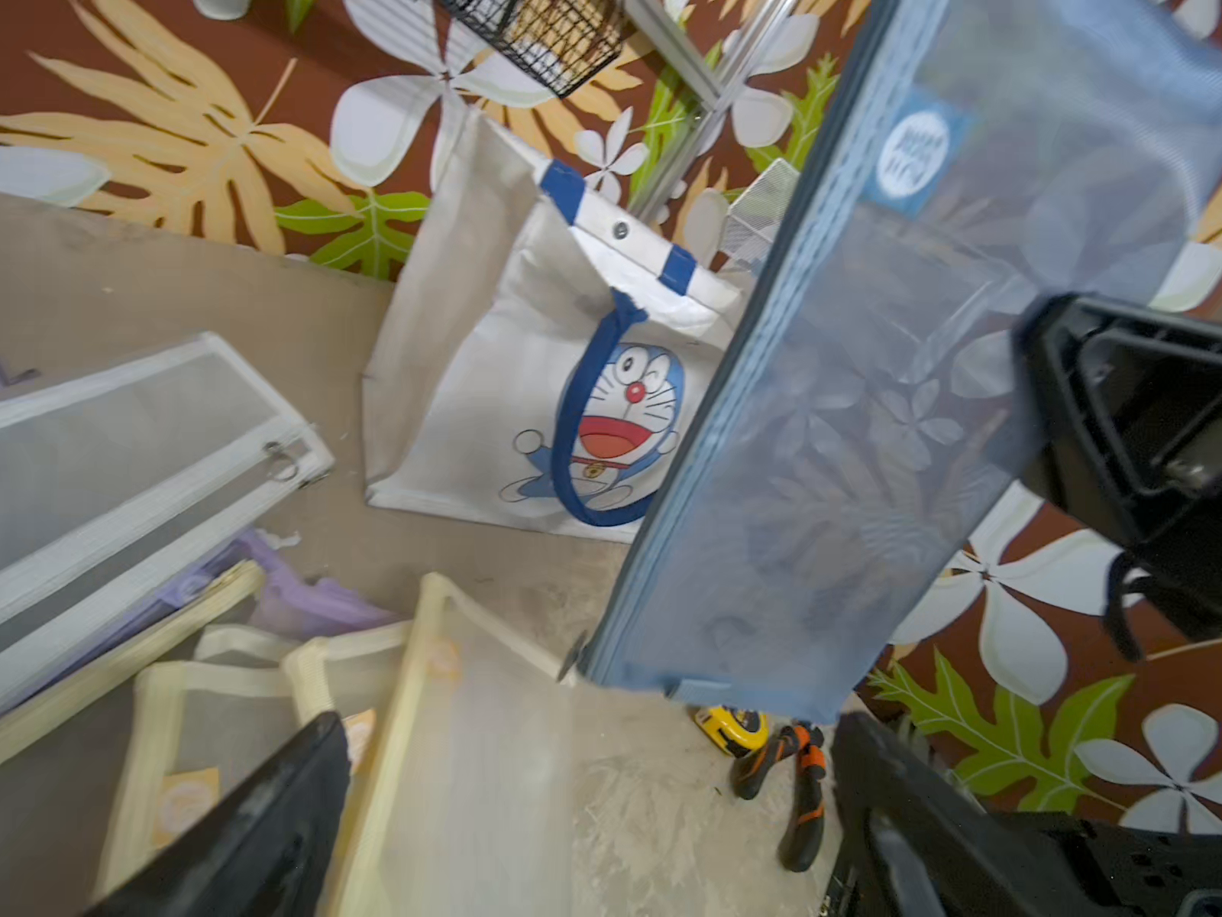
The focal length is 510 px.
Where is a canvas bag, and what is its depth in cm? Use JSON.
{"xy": [553, 313], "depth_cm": 32.8}
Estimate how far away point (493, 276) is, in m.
0.31
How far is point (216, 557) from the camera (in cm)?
27.7
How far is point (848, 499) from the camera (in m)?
0.15
